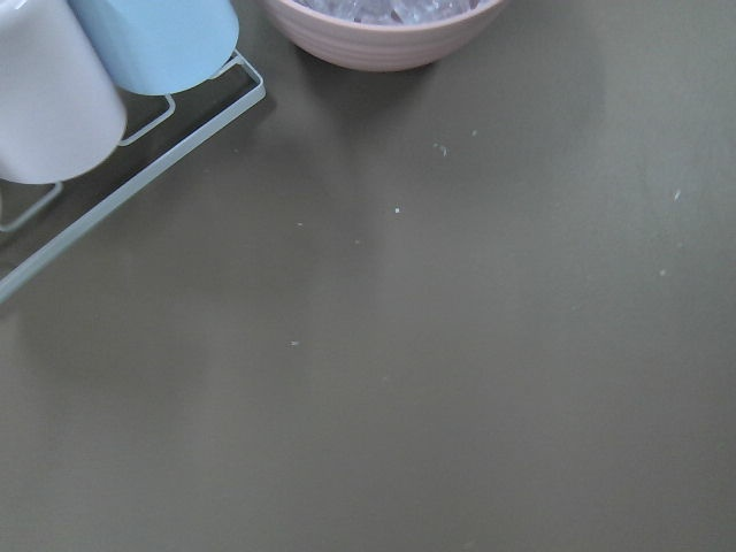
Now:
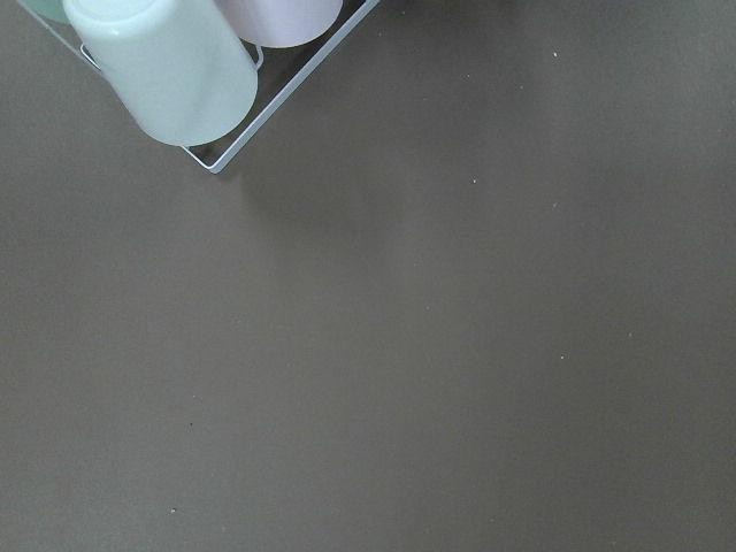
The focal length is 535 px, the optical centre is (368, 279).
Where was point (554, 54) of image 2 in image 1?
[397, 210]
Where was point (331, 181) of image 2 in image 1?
[125, 330]
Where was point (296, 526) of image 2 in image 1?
out of view
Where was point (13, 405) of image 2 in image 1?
out of view
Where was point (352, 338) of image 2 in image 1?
[120, 530]
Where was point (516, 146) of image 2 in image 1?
[346, 307]
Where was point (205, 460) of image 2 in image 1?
out of view
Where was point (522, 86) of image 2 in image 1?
[359, 241]
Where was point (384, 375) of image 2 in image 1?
out of view
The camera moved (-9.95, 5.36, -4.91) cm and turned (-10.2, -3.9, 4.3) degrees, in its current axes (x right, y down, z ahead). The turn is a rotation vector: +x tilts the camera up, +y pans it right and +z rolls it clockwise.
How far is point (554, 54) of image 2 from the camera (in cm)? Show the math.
Same point in image 1: (397, 210)
Lens distortion: small
Without the rotation = (397, 210) rotated by (10.2, 3.9, -4.3) degrees = (427, 106)
Parallax in x = 427 − 554 = -127 px
Pixels from centre = 427 − 368 = 59 px
Depth = (focal length × move right − pixels from centre × move ahead) / parallax = (535 × (-9.95) − 59 × (-4.91)) / (-127) = (-5323.25 − (-289.69)) / (-127) = -5033.56 / (-127) = 39.6 cm
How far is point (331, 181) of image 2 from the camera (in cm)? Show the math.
Same point in image 1: (125, 330)
Lens distortion: small
Without the rotation = (125, 330) rotated by (10.2, 3.9, -4.3) degrees = (169, 251)
Parallax in x = 169 − 331 = -162 px
Pixels from centre = 169 − 368 = -199 px
Depth = (focal length × move right − pixels from centre × move ahead) / parallax = (535 × (-9.95) − (-199) × (-4.91)) / (-162) = (-5323.25 − 977.09) / (-162) = -6300.34 / (-162) = 38.9 cm
